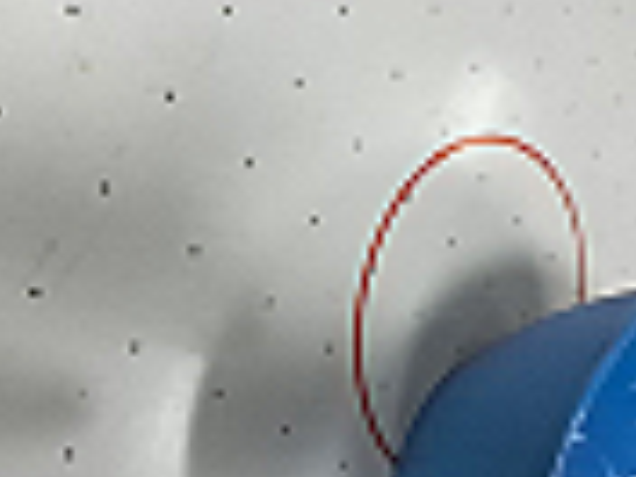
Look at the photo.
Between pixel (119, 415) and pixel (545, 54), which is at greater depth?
Pixel (545, 54).
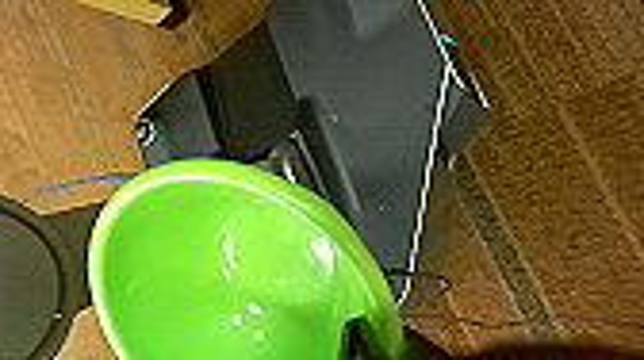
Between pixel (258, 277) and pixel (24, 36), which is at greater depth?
Pixel (24, 36).
